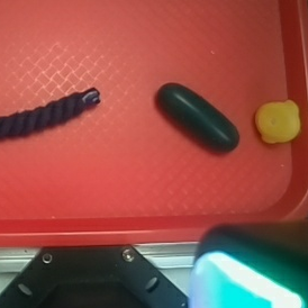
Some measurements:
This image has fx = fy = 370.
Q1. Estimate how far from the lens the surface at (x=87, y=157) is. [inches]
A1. 11.3 in

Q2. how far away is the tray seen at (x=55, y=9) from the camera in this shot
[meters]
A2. 0.289 m

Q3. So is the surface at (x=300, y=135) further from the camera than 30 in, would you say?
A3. No

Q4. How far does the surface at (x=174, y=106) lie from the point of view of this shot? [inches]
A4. 11.6 in

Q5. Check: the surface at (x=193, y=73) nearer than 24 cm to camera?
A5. No

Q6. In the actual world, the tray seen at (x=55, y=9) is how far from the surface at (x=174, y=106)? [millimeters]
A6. 123 mm

